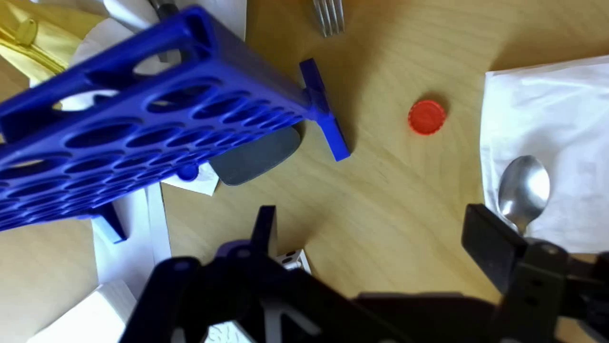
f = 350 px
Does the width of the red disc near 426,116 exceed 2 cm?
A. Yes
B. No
A
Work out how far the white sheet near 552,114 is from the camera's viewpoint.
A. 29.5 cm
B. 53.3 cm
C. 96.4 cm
A
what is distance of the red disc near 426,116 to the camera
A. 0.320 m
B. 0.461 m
A
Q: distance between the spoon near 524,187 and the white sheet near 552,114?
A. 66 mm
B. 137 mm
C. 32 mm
A
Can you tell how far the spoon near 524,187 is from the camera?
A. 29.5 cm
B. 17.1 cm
A
